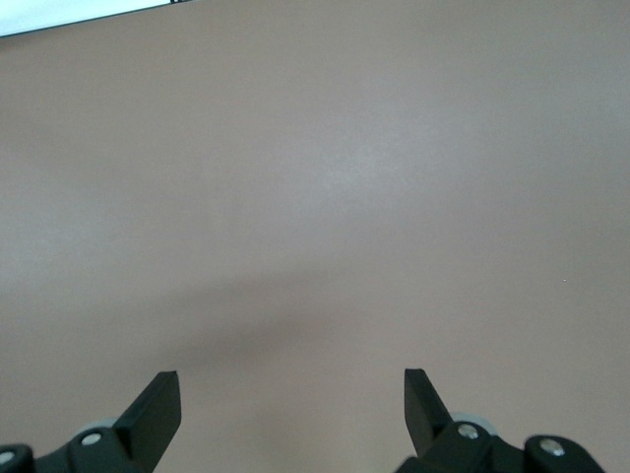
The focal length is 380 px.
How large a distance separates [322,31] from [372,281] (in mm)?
423

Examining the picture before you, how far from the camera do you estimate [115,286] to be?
0.65m

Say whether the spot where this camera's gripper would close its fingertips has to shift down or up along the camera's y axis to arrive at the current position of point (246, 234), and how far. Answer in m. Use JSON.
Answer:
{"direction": "up", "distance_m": 0.067}

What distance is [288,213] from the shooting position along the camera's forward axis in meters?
0.64

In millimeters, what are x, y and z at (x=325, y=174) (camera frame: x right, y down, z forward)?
(13, -106, 640)

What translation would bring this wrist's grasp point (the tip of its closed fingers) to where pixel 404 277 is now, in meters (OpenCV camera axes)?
(0.159, 0.007, 0.487)

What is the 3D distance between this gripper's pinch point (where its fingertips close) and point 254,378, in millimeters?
541

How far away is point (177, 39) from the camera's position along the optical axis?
2.035ft

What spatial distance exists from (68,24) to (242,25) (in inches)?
11.11

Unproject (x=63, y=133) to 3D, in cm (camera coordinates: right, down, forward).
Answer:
(-42.5, -17.5, 63.1)

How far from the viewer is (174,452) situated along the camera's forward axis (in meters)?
0.67

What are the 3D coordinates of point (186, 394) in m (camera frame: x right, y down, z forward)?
(-0.229, 0.274, 0.662)

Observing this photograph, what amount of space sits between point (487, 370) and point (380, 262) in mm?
268

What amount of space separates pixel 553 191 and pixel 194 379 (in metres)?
0.70

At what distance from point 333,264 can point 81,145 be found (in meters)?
0.47

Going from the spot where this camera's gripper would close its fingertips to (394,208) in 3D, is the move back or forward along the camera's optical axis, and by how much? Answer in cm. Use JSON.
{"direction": "forward", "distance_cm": 48.0}

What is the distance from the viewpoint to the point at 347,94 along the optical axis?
2.068 ft

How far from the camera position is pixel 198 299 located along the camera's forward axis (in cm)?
65.4

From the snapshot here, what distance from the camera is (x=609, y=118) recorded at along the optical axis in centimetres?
63.2

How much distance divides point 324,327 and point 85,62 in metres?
0.59

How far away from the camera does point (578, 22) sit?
0.62 metres

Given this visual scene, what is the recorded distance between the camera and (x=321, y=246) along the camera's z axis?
2.128 ft
